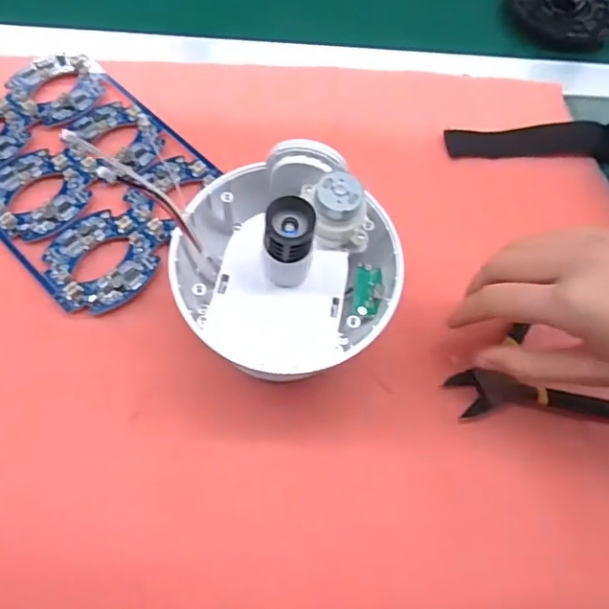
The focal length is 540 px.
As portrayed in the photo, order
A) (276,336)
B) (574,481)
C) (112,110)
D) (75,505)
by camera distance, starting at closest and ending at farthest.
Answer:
1. (276,336)
2. (75,505)
3. (574,481)
4. (112,110)

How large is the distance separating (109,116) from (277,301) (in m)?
0.216

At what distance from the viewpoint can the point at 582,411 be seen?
339 mm

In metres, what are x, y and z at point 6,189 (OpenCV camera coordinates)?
(-0.202, -0.078, 0.351)

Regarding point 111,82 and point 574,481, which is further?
point 111,82

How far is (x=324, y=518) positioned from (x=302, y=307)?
0.120 meters

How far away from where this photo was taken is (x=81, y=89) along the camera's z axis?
0.388 metres

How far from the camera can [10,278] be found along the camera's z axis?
32.9 cm

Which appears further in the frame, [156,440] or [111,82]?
[111,82]

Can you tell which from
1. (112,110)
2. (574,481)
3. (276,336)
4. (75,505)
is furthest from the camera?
(112,110)

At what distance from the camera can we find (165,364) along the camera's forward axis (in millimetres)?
321

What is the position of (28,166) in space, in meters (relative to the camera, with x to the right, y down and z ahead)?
(-0.192, -0.096, 0.359)

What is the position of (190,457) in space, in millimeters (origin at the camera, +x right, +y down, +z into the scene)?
(-64, 84, 308)

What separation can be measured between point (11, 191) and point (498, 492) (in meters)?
0.356

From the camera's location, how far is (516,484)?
324 millimetres

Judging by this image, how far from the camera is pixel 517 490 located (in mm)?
322

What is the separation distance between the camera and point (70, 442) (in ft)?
1.000

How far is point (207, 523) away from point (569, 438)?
21.4 cm

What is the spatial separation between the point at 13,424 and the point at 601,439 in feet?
1.110

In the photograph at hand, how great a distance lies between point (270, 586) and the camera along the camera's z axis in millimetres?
297

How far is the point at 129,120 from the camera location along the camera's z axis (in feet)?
1.259

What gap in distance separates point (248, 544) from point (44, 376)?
0.487 feet

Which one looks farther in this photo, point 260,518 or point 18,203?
point 18,203
